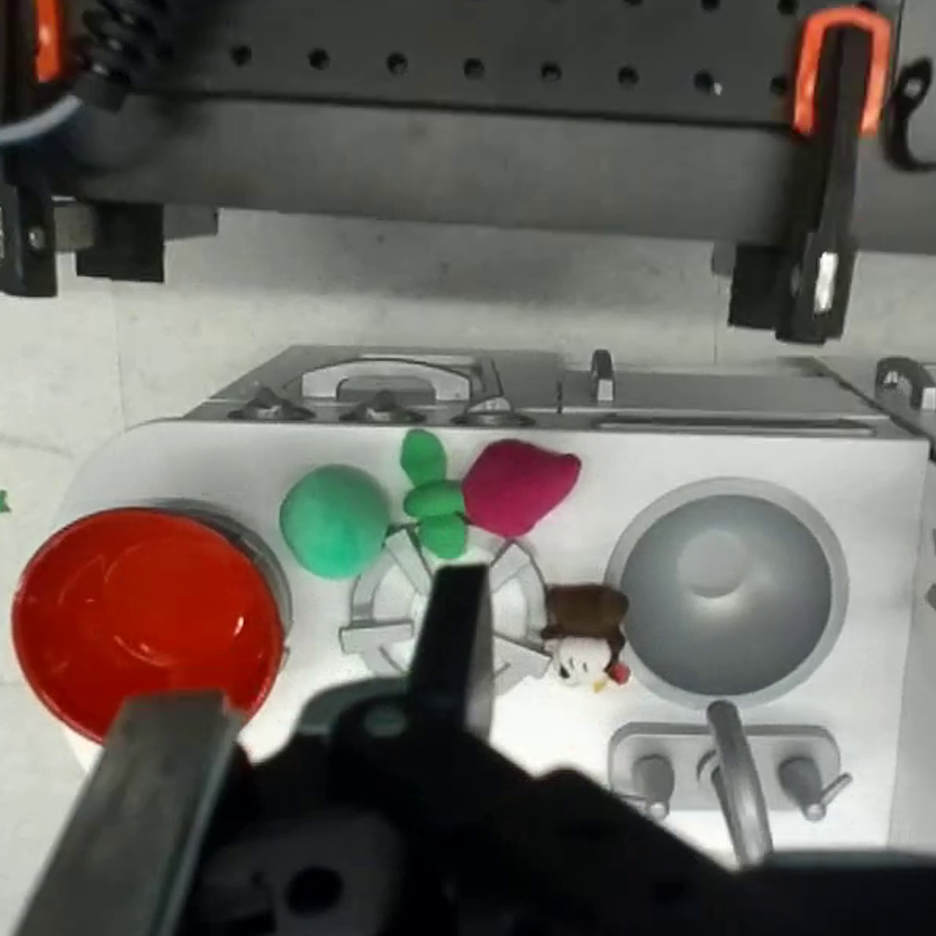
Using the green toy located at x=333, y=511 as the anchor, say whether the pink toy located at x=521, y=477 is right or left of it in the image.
Right.
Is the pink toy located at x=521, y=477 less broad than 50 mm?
No.
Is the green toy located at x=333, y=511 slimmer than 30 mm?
No.
